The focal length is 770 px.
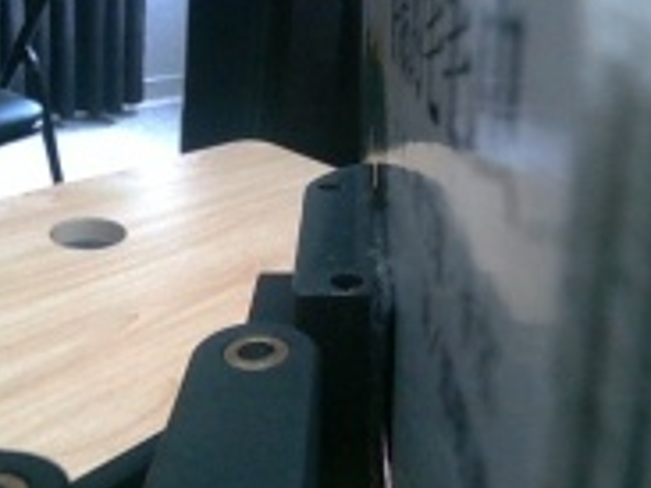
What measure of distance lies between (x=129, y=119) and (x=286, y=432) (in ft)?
8.393

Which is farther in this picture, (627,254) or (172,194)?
(172,194)

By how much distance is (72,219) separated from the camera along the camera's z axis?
21.46 inches

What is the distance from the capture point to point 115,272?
0.483m

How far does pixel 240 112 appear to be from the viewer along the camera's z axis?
1.549 m

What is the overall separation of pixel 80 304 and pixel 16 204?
0.488ft

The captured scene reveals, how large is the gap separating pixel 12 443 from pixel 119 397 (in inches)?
2.08

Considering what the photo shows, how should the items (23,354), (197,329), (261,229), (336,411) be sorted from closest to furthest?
1. (336,411)
2. (23,354)
3. (197,329)
4. (261,229)

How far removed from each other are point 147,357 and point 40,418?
0.065 meters

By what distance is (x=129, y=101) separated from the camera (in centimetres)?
256.0

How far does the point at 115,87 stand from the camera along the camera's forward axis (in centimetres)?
251.2

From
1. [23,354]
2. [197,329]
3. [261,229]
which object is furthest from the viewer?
[261,229]

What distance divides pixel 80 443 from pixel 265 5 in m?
1.241

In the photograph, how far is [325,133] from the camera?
1660 mm

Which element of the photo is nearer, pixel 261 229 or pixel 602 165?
pixel 602 165

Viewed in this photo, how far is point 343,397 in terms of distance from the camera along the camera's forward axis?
95 millimetres

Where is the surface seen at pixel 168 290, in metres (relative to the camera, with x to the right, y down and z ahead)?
(-0.094, 0.027, 0.470)

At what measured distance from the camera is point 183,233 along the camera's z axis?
542 millimetres

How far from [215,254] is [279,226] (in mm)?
70

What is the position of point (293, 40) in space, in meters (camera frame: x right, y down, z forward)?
(-0.065, -0.418, 1.580)

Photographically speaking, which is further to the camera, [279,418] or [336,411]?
[336,411]

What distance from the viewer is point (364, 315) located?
0.306ft

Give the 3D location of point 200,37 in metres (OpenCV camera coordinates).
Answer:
(-0.249, -0.414, 1.541)
